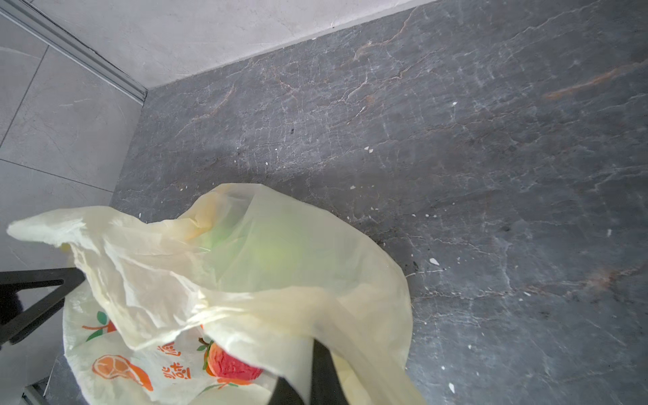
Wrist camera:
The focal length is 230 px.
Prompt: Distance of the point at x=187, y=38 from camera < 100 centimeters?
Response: Yes.

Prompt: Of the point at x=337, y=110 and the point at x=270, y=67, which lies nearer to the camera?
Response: The point at x=337, y=110.

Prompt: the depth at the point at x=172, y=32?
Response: 47.6 centimeters.

